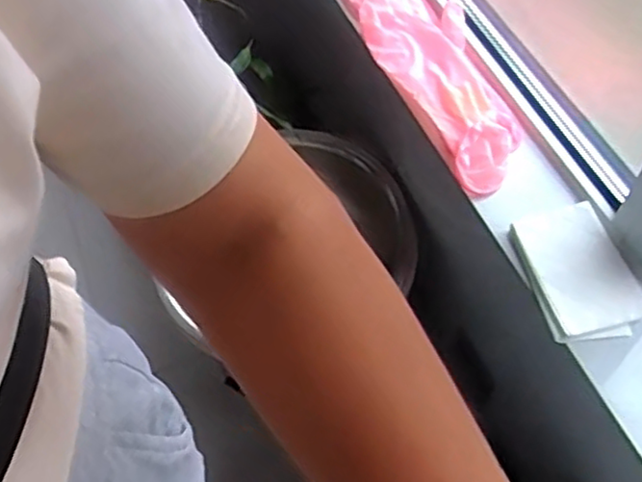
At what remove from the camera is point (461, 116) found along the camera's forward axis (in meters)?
0.754

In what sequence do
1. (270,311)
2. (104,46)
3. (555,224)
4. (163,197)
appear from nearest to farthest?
(104,46)
(163,197)
(270,311)
(555,224)

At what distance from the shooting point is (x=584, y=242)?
2.222ft

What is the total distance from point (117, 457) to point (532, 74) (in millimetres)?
628

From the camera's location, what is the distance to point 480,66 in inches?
31.63

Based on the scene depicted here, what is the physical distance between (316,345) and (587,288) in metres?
0.469

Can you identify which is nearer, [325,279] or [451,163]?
[325,279]

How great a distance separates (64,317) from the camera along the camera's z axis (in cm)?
35.6

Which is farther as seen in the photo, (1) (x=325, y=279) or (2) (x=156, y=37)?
(1) (x=325, y=279)

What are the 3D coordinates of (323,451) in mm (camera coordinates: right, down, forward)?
(1, 84, 269)

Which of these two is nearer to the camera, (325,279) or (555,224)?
(325,279)

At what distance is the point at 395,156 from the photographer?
0.919m

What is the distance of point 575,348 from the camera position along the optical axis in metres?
0.634

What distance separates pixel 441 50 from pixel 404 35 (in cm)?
5.3

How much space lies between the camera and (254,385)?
0.285 m

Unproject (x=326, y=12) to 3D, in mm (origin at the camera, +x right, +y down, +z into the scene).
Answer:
(8, -328, 960)

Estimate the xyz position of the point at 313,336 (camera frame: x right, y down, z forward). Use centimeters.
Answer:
(-0.3, 3.7, 26.4)

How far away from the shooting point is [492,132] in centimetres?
73.6

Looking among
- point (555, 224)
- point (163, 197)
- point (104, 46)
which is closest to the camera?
point (104, 46)

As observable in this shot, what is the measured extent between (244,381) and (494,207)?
49.0 centimetres

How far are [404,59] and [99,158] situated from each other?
64.1cm

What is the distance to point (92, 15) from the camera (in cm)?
21.5

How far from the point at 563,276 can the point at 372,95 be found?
1.257ft
